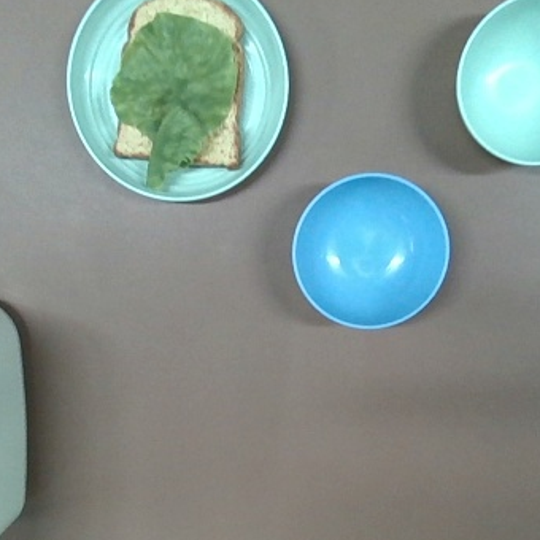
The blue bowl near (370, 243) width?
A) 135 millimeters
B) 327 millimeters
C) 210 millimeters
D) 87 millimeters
A) 135 millimeters
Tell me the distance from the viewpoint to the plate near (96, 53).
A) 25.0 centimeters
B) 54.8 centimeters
B) 54.8 centimeters
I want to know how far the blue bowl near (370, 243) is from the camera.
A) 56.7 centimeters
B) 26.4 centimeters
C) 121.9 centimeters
A) 56.7 centimeters
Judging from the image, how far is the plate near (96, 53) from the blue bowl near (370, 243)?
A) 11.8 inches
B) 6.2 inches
A) 11.8 inches
